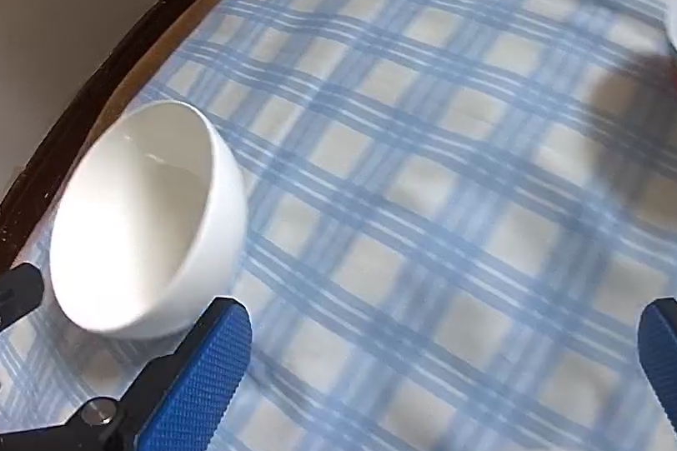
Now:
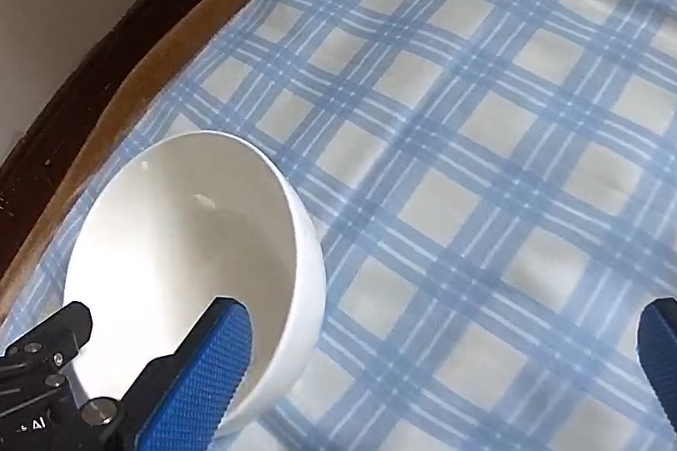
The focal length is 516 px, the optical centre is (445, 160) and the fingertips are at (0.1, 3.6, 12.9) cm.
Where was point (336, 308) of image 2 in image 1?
[260, 236]
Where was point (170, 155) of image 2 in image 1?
[135, 126]
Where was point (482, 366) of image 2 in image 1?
[371, 269]
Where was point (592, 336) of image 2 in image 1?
[462, 239]
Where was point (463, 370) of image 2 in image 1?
[356, 274]
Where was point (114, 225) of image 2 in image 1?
[90, 193]
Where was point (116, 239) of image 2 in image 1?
[92, 207]
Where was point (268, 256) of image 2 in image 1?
[201, 194]
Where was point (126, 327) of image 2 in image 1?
[99, 292]
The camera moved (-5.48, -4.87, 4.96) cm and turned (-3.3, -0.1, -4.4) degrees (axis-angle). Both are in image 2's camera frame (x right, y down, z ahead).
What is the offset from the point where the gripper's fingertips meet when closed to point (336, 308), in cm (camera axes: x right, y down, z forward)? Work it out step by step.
In image 1: (260, 236)
Lens distortion: small
Corrected for the turn = (260, 236) rotated by (3.3, 0.1, 4.4) degrees = (258, 192)
Shift in y = 192 - 308 = -116 px
Pixels from centre = 192 - 160 = 32 px
Depth = (focal length × move down - pixels from centre × move ahead) / shift = (516 × (-4.87) - 32 × 4.96) / (-116) = (-2512.92 - 158.72) / (-116) = -2671.64 / (-116) = 23.0 cm
Right of the camera ≈ -5.1 cm
Down from the camera ≈ 6.9 cm
Offset = (right, down, depth) - fingertips = (-5.1, 6.9, 23.0) - (0.1, 3.6, 12.9) = (-5.2, 3.3, 10.1) cm
Is that point where the fingertips would close? no
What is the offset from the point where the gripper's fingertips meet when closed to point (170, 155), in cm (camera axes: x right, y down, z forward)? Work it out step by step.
In image 1: (135, 126)
Lens distortion: too large to triangulate
Depth ≈ 21.4 cm
Right of the camera ≈ -12.7 cm
Down from the camera ≈ -0.3 cm
Offset = (right, down, depth) - fingertips = (-12.7, -0.3, 21.4) - (0.1, 3.6, 12.9) = (-12.8, -3.9, 8.5) cm
Is that point where the fingertips would close? no
